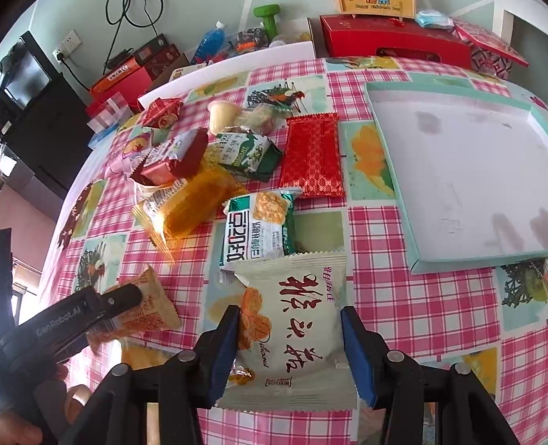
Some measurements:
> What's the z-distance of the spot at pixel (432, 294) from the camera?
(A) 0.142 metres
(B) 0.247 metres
(A)
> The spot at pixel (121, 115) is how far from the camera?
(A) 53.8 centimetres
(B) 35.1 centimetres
(A)
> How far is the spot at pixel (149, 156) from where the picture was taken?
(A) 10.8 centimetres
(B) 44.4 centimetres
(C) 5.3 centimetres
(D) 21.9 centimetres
(D)
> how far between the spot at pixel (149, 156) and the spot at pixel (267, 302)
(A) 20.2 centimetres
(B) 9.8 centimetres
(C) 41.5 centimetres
(A)
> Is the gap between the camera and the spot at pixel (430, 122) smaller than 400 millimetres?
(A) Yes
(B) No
(A)
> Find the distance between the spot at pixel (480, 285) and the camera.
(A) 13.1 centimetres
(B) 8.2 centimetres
(A)
